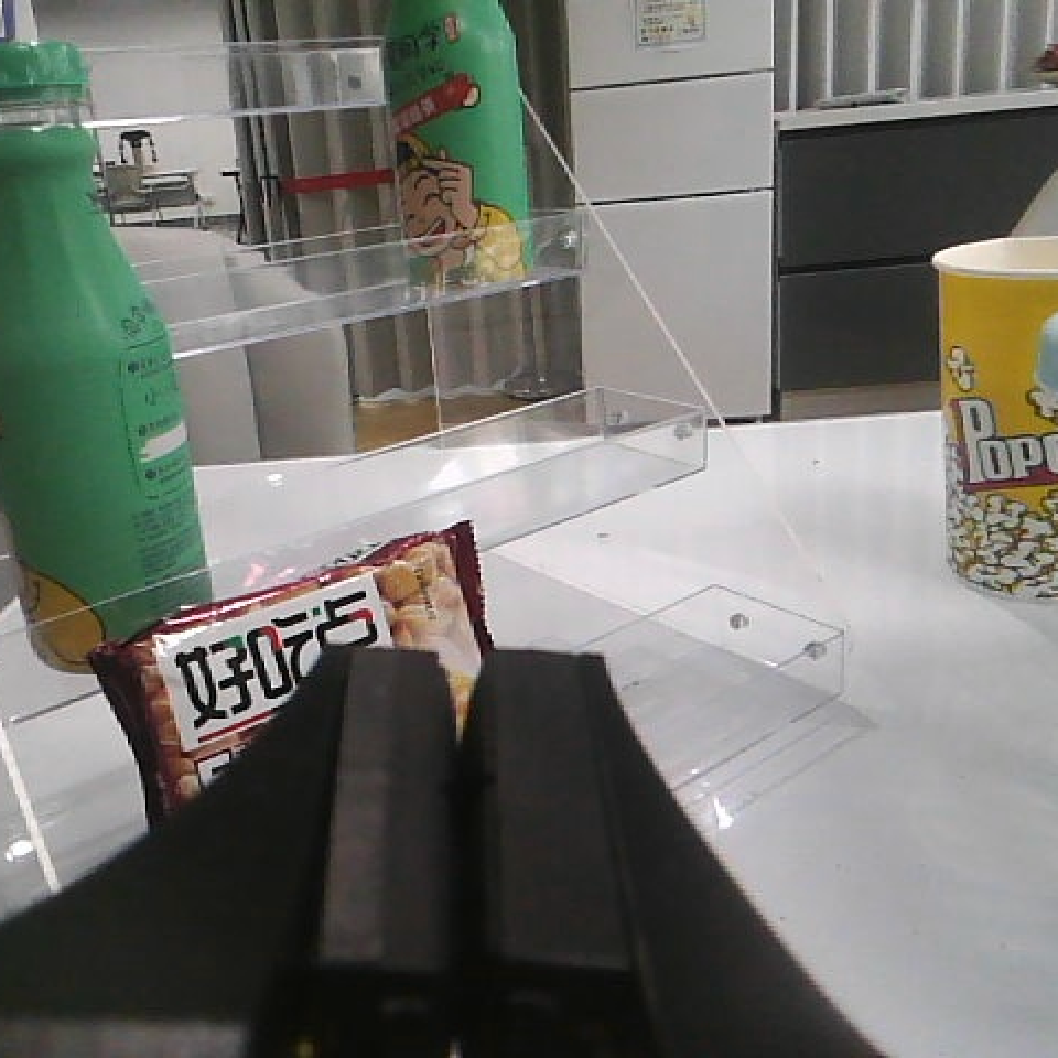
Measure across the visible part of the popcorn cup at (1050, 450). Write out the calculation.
True size ≈ 19.7 cm
Edge pixels: (1050, 236), (1050, 598)
Apparent size = 598 - 236 = 362 px
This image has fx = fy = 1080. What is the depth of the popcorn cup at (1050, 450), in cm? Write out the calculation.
Depth = focal length · true size / apparent size = 1080 · 19.7 / 362 = 58.8 cm
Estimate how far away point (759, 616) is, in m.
0.583
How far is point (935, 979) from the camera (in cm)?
34.2
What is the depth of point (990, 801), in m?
0.422
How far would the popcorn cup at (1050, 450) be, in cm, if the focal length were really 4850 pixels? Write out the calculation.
Depth = focal length · true size / apparent size = 4850 · 19.7 / 362 = 263.9 cm
